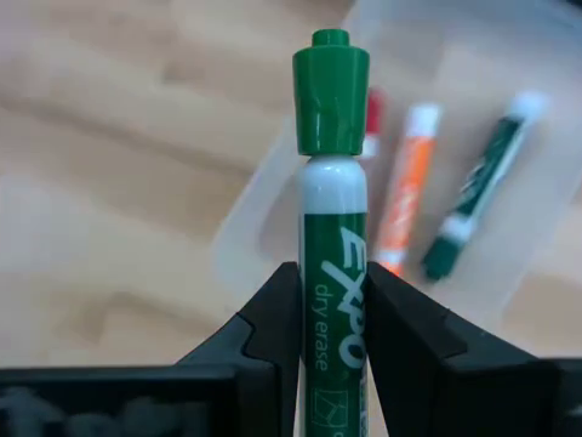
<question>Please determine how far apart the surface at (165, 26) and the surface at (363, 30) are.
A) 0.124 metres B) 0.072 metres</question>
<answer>A</answer>
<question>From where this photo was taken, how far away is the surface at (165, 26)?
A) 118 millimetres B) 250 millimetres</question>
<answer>B</answer>
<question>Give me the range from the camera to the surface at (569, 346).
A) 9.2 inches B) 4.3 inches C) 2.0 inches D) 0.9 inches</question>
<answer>A</answer>
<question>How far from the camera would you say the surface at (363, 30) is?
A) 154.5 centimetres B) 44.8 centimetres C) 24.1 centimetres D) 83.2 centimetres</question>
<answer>C</answer>
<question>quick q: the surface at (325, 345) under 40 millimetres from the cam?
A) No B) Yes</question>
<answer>A</answer>
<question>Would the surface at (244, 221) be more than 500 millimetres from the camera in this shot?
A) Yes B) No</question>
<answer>B</answer>
